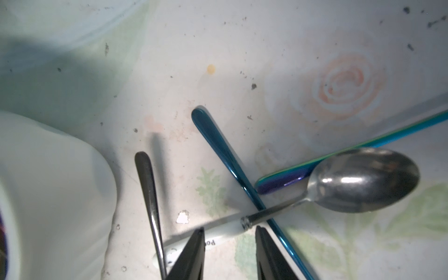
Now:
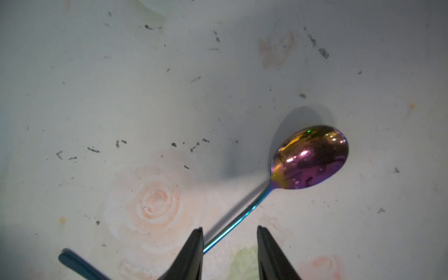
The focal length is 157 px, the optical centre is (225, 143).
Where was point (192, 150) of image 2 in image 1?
[431, 24]
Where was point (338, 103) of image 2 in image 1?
out of view
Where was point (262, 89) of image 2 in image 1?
out of view
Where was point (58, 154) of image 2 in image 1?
out of view
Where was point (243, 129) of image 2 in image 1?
out of view
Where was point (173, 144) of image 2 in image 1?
[406, 9]
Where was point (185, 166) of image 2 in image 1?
[409, 46]
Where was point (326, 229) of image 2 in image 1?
out of view
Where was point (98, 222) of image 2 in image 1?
[254, 86]
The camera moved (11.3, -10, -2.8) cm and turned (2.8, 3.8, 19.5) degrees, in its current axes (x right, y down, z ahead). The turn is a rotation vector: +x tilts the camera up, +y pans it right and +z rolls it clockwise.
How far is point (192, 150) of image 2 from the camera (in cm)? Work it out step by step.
In image 1: (431, 24)
Lens distortion: small, but non-square pixels can throw off triangulation
Estimated depth: about 13.1 cm
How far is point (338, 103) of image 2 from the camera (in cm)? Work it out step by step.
In image 1: out of view, so can't triangulate
Estimated depth: about 12.2 cm
